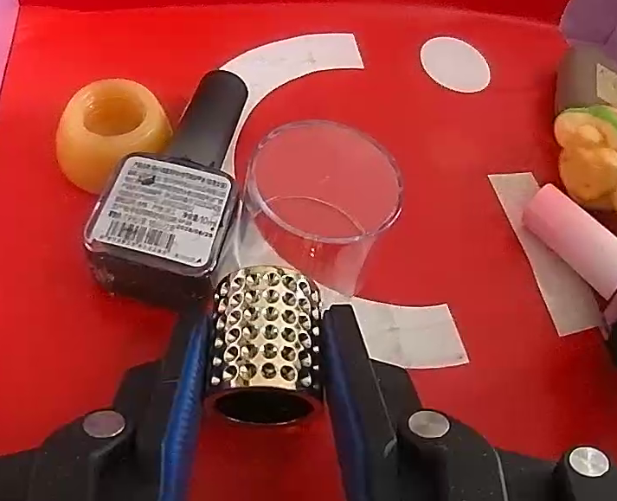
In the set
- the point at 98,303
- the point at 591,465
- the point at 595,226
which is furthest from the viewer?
the point at 595,226

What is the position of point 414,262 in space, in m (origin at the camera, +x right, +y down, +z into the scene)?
(0.031, 0.004, 0.158)

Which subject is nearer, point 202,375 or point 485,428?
point 202,375

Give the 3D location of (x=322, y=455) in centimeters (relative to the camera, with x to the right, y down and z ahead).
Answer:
(0.4, 4.9, 12.2)

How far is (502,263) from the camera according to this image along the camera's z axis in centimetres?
16.4

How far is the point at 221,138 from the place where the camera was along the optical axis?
0.147 meters

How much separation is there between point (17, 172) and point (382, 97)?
131mm

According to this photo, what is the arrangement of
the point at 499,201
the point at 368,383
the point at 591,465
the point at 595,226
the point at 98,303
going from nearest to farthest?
the point at 591,465 → the point at 368,383 → the point at 98,303 → the point at 595,226 → the point at 499,201

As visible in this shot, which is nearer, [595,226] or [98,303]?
[98,303]

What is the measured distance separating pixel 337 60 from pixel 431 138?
0.048m

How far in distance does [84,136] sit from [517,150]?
0.505ft

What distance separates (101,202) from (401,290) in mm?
85

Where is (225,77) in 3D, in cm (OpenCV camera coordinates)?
(-2.6, -5.5, 16.2)

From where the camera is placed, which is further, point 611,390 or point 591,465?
point 611,390

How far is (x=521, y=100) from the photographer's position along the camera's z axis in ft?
0.681

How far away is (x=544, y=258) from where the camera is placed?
0.168m

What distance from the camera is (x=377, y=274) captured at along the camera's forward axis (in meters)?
0.153

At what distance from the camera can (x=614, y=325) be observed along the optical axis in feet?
0.441

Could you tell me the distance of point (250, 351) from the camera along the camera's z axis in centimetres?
10.8

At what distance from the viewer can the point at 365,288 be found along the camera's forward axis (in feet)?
0.492

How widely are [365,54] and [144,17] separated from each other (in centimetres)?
9.0

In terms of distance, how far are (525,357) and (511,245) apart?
0.040 metres

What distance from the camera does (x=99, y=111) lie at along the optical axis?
5.67 inches
